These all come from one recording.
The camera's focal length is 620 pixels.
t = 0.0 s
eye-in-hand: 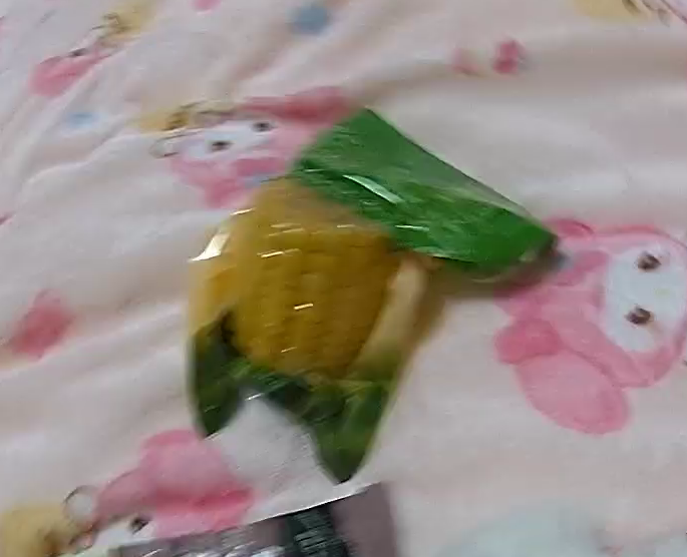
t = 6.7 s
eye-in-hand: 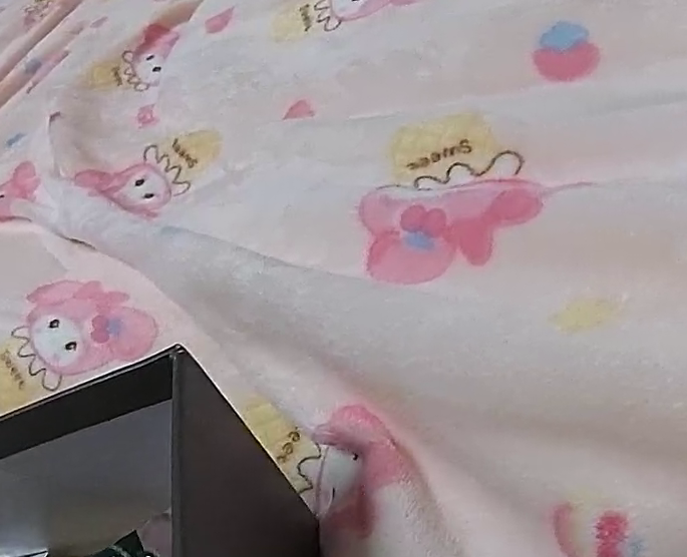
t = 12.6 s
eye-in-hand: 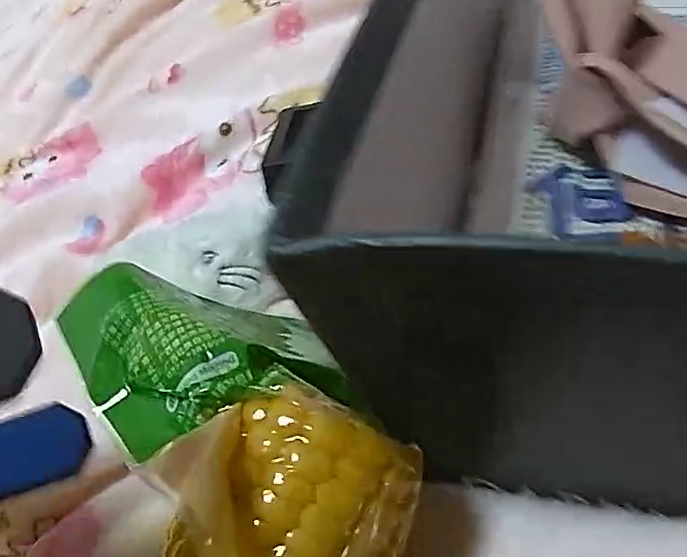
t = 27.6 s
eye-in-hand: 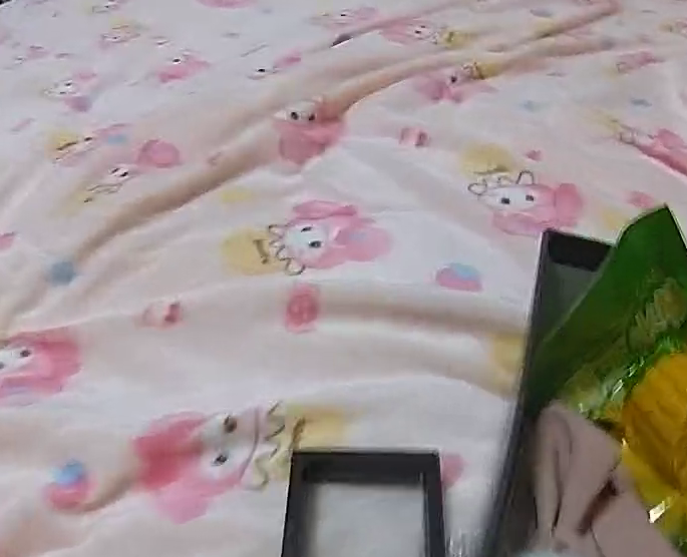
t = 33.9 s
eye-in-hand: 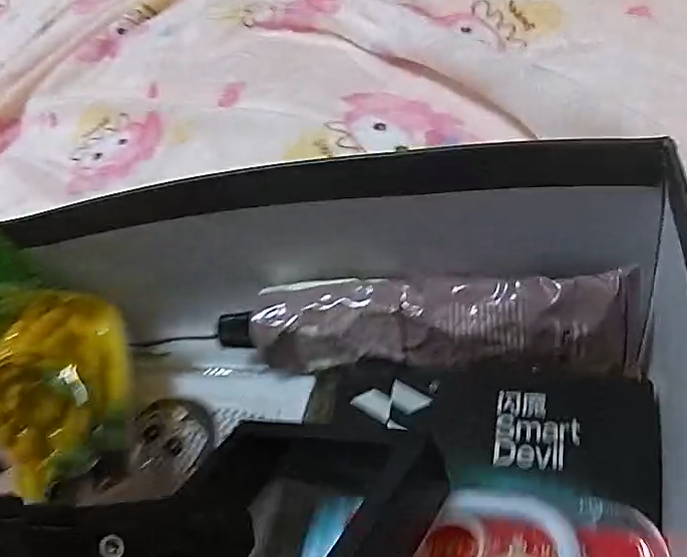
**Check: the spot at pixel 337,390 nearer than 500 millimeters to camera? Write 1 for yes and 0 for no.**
1

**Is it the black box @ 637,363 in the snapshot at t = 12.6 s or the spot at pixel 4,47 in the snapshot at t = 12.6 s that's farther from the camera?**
The spot at pixel 4,47 in the snapshot at t = 12.6 s is deeper.

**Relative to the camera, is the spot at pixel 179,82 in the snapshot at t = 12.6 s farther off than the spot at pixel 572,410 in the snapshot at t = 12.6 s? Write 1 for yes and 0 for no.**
1

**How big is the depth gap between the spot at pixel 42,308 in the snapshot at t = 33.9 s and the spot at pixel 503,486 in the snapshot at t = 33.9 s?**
About 53 millimeters further away.

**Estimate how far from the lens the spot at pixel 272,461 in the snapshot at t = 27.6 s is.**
That's 292 millimeters.

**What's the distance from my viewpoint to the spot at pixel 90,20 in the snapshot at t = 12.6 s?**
I'd estimate 505 millimeters.

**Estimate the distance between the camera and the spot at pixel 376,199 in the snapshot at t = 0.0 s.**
Approximately 186 millimeters.

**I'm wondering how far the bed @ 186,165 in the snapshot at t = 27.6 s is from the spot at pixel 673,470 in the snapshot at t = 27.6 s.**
That's roughly 399 millimeters.

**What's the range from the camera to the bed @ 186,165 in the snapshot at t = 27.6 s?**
Somewhere near 476 millimeters.

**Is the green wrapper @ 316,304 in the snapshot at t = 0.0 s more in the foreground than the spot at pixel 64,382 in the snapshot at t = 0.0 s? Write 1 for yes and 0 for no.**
1

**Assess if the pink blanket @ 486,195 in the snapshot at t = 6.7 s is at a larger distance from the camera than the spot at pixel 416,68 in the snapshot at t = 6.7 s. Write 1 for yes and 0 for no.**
0

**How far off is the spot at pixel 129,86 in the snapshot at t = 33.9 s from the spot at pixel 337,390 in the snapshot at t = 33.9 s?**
Roughly 350 millimeters in a straight line.

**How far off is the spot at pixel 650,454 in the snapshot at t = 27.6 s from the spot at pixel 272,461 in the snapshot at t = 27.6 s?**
Around 178 millimeters.

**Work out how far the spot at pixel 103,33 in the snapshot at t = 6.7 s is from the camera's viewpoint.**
That's 525 millimeters.

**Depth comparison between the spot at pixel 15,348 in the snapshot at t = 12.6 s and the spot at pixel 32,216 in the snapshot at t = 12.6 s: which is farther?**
It's the spot at pixel 32,216 in the snapshot at t = 12.6 s.

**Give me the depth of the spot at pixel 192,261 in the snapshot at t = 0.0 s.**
Its depth is about 221 millimeters.

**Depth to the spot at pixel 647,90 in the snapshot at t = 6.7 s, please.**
The spot at pixel 647,90 in the snapshot at t = 6.7 s sits about 203 millimeters away.

